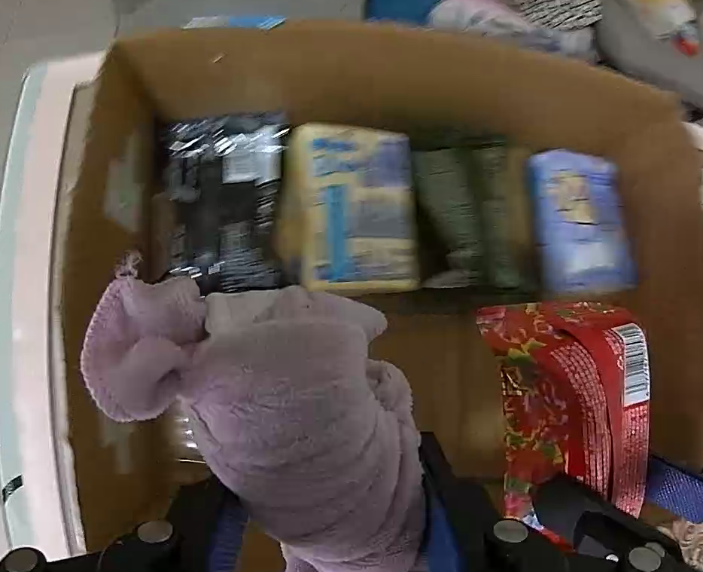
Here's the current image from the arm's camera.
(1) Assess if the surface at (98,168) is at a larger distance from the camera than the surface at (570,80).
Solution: No
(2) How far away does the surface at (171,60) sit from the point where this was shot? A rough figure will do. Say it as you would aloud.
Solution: Eight inches
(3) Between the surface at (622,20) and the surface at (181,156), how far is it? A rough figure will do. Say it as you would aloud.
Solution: Thirty-six inches
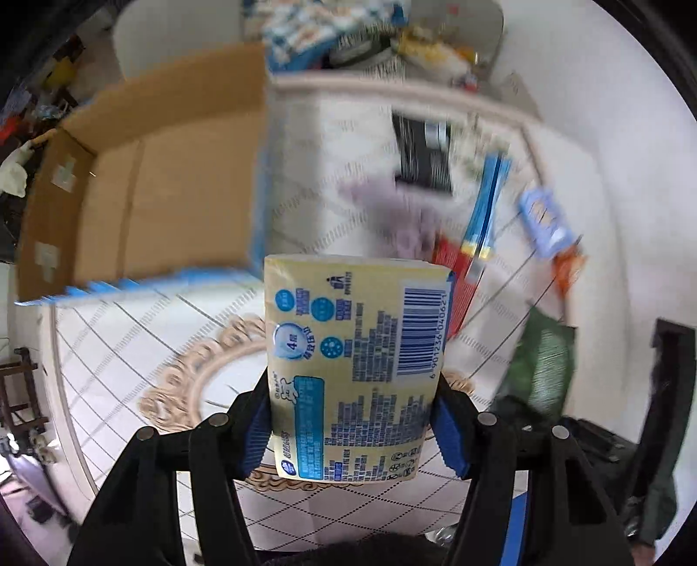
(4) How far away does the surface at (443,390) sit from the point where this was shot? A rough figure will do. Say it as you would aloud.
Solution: Four inches
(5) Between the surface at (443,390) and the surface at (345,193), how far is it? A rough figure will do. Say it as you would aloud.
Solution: Nine inches
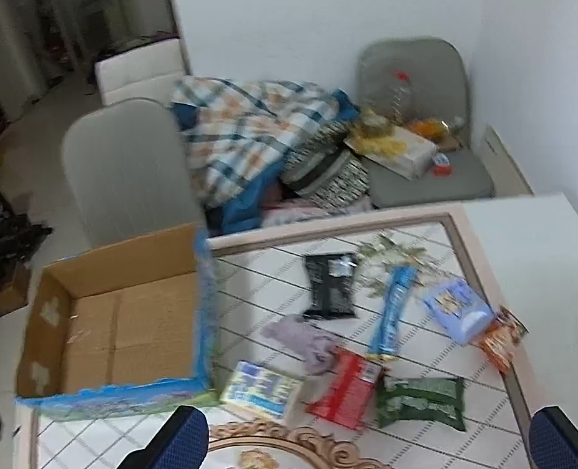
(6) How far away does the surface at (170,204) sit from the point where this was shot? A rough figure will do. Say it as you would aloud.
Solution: Forty-two inches
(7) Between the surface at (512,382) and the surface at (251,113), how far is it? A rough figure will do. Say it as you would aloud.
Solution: Forty-three inches
